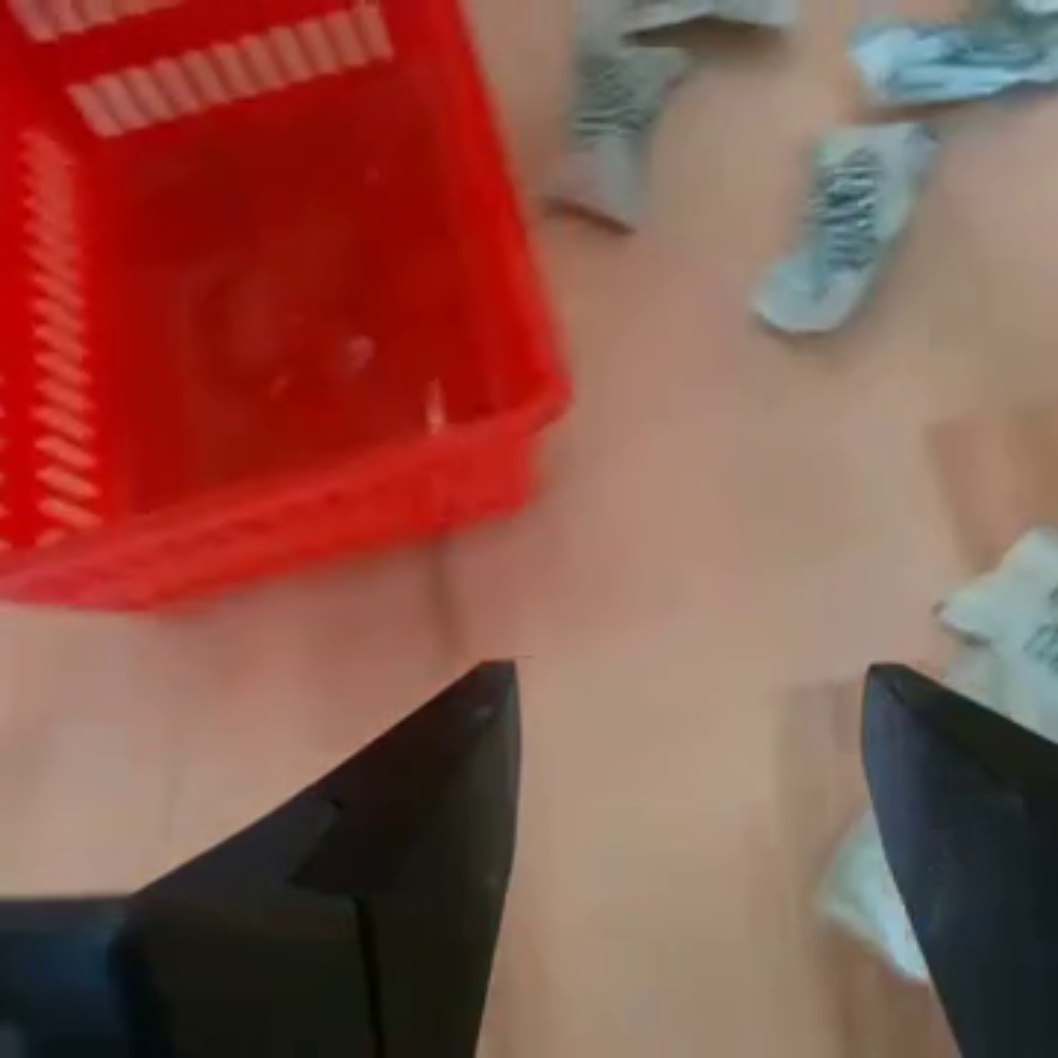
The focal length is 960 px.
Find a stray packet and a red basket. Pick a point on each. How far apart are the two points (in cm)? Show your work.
Stray packet: pixel (871, 157), depth ≈ 21.3 cm
Red basket: pixel (218, 380), depth ≈ 21.0 cm
Offset in the image plane ≈ 15.4 cm
Depth offset = 21.3 - 21.0 = 0.3 cm
Distance = sqrt(offset in the image plane^2 + depth offset^2) = sqrt(15.4^2 + 0.3^2) = 15.4 cm
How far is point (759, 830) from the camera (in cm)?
16.9
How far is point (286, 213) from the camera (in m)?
0.225
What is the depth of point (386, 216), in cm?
22.2
